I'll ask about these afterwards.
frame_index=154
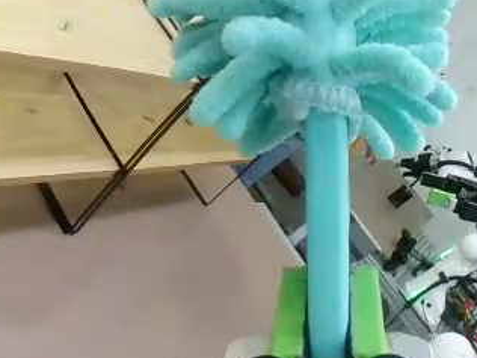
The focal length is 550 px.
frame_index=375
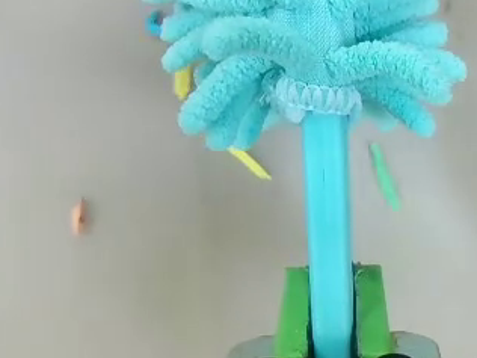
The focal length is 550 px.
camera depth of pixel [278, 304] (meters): 0.260
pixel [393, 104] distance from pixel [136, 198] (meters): 0.161
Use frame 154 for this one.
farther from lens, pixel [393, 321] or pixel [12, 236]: pixel [393, 321]
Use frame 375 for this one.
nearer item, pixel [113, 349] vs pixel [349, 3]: pixel [349, 3]
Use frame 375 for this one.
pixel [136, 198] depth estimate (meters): 0.256
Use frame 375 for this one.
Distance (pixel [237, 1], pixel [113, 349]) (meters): 0.206
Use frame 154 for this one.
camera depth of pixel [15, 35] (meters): 0.458
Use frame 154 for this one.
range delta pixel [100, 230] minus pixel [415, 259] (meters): -1.421
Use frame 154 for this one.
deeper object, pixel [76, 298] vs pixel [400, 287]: pixel [400, 287]
